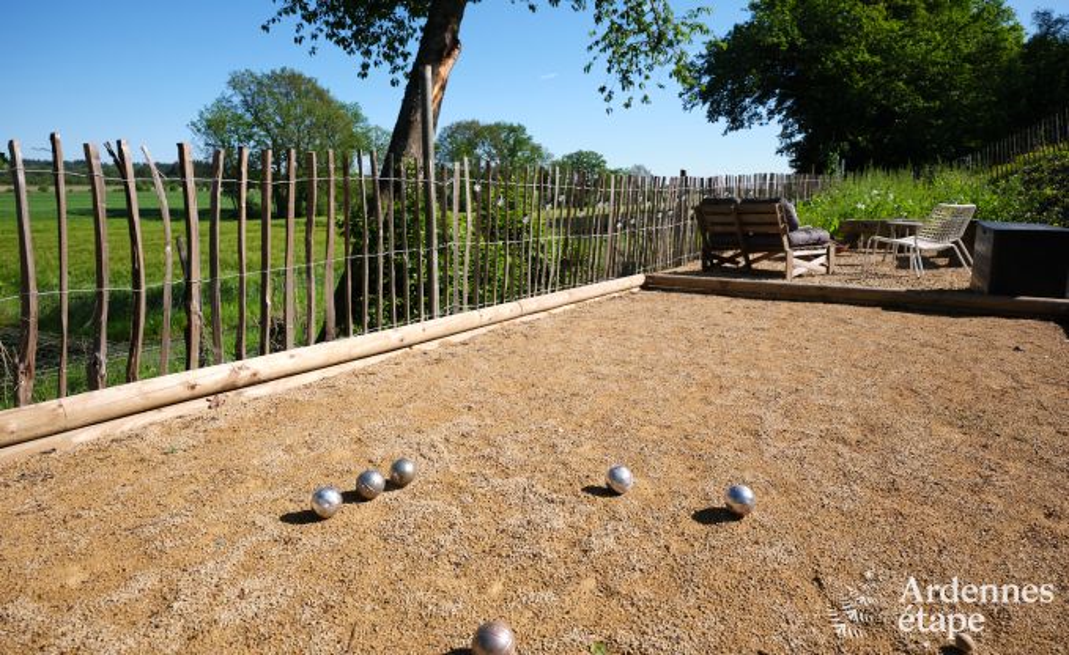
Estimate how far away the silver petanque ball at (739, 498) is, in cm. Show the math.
Edges: (739, 484), (739, 517)
True size ≈ 13.4 cm
Size in pixels = 517 - 484 = 33 px
Focal length ≈ 650 px
Depth = focal length * true size / size in pixels = 650 * 13.4 / 33 = 263.9 cm
